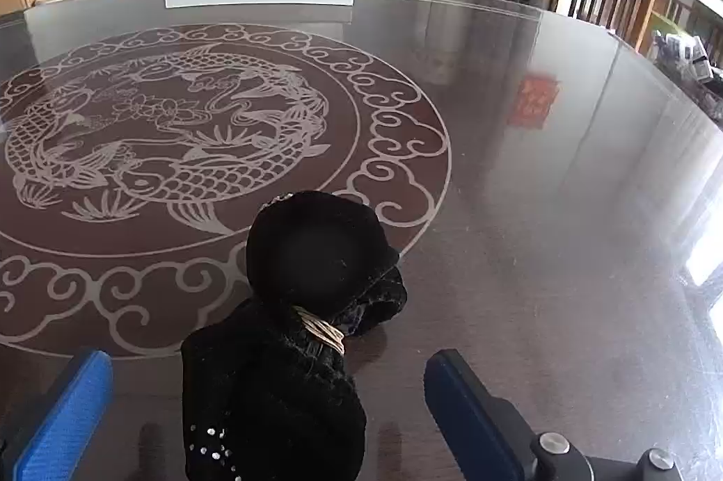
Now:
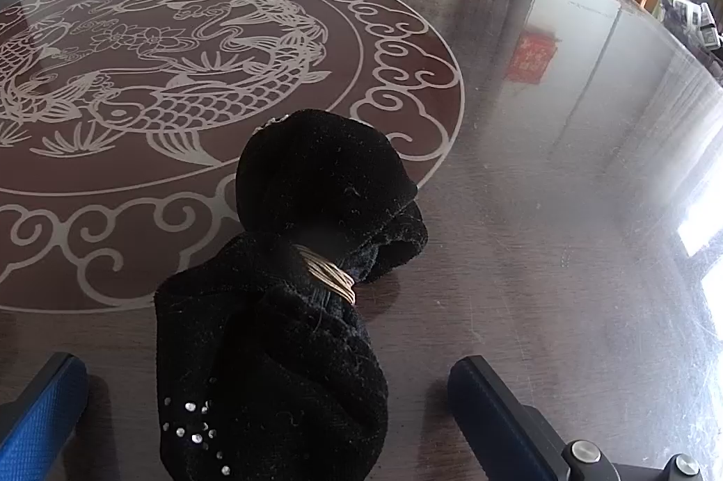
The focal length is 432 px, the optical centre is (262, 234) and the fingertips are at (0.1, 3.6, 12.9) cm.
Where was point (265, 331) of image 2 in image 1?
[269, 375]
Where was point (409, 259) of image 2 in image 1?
[392, 316]
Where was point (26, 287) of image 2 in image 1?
[63, 336]
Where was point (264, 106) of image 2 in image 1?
[270, 179]
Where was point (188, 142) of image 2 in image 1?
[204, 212]
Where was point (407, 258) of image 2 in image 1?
[391, 315]
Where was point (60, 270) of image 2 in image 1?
[93, 322]
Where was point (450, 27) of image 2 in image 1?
[449, 88]
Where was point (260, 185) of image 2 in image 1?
[268, 259]
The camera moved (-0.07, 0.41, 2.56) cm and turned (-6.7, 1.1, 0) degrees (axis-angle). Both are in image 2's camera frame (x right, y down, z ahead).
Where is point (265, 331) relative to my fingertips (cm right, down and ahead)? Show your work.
Same point in image 1: (269, 375)
Lens distortion: too large to triangulate
Depth ≈ 8.4 cm
Right of the camera = (x - centre x) · depth / focal length = (265 - 262) · 8.4 / 432 = 0.1 cm
Down from the camera = (y - centre y) · depth / focal length = (331 - 234) · 8.4 / 432 = 1.9 cm
Offset = (right, down, depth) - fingertips = (0.1, 1.9, 8.4) - (0.1, 3.6, 12.9) = (0.0, -1.7, -4.5) cm
Would the fingertips close on that exact spot? no
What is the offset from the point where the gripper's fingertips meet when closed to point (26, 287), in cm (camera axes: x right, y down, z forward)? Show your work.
Same point in image 1: (63, 336)
Lens distortion: too large to triangulate
Depth ≈ 13.3 cm
Right of the camera ≈ -8.2 cm
Down from the camera ≈ 1.8 cm
Offset = (right, down, depth) - fingertips = (-8.2, 1.8, 13.3) - (0.1, 3.6, 12.9) = (-8.3, -1.8, 0.4) cm
Would the fingertips close on that exact spot? no
